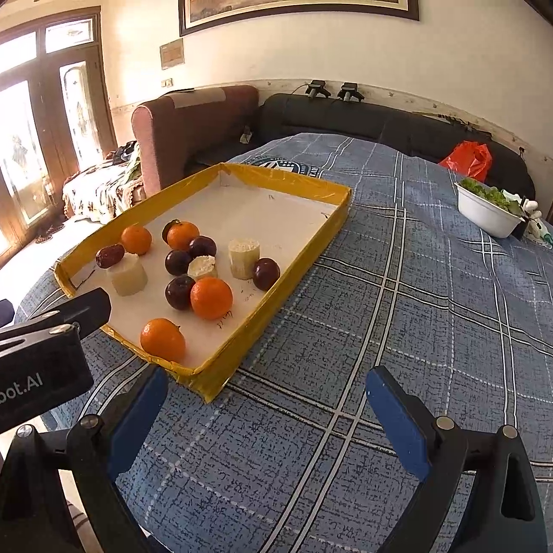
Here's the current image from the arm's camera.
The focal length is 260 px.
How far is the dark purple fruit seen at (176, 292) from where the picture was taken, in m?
0.210 m
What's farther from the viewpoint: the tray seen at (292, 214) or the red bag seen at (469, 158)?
the red bag
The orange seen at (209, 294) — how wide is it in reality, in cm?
3.4 cm
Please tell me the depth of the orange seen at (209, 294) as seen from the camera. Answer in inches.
7.9 in
